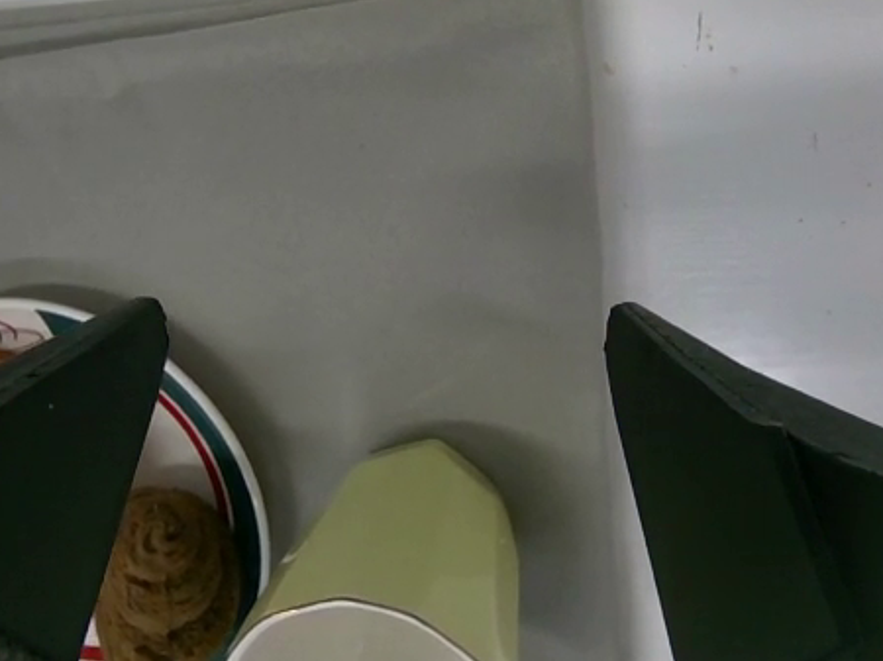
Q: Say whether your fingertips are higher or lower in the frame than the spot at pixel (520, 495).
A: Higher
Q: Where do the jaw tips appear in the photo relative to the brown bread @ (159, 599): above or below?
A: Above
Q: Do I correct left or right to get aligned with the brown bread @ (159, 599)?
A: Left
